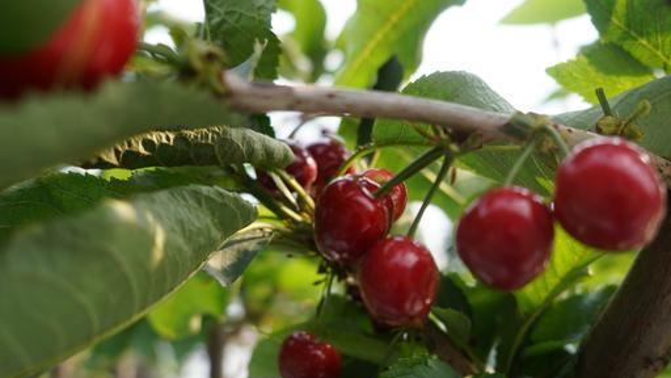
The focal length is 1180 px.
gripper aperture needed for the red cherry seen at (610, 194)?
0.023 meters
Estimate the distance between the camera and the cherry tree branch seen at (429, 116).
0.253 meters
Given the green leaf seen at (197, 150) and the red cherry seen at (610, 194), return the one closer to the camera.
the red cherry
